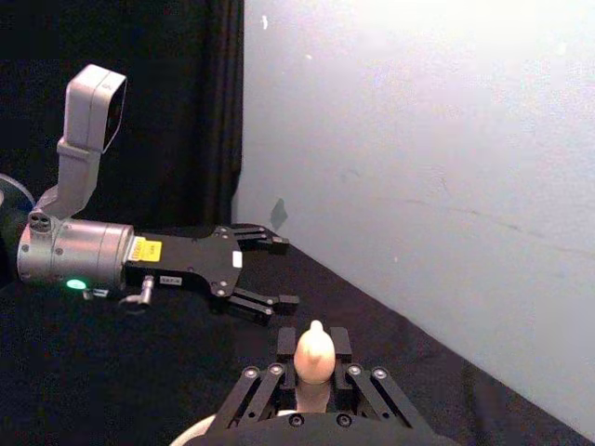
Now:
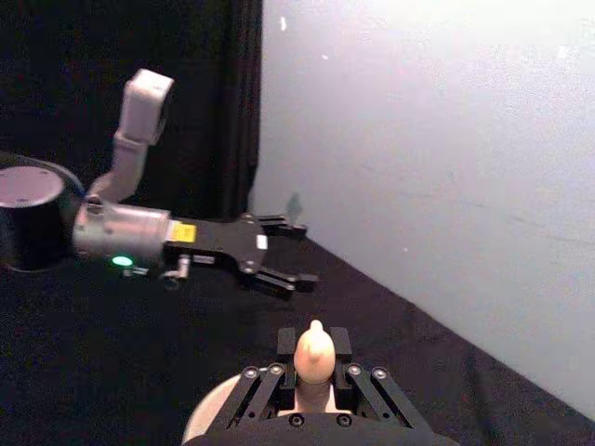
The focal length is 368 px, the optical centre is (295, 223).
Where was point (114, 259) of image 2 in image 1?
[66, 282]
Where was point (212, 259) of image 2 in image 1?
[180, 280]
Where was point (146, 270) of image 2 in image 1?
[107, 292]
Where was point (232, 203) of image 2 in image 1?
[215, 210]
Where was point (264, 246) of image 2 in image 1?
[239, 264]
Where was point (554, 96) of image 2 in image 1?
[554, 95]
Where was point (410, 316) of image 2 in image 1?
[402, 330]
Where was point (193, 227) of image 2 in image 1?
[159, 243]
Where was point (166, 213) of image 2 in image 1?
[128, 228]
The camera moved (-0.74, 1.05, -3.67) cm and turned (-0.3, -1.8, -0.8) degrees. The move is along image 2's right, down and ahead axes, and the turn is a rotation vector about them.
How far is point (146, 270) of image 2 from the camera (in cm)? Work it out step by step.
In image 1: (107, 292)
Lens distortion: small
Corrected for the turn = (107, 292) rotated by (0.3, 1.8, 0.8) degrees = (121, 286)
Disparity in x = 121 − 146 = -25 px
Pixels from centre = 121 − 295 = -174 px
Depth = (focal length × move right − pixels from centre × move ahead) / disparity = (368 × (-0.74) − (-174) × (-3.67)) / (-25) = (-272.32 − 638.58) / (-25) = -910.9 / (-25) = 36.4 cm
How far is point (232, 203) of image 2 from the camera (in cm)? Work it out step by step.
In image 1: (215, 210)
Lens distortion: small
Corrected for the turn = (215, 210) rotated by (0.3, 1.8, 0.8) degrees = (227, 207)
Disparity in x = 227 − 232 = -5 px, too small to triangulate
Depth ≈ 99.8 cm
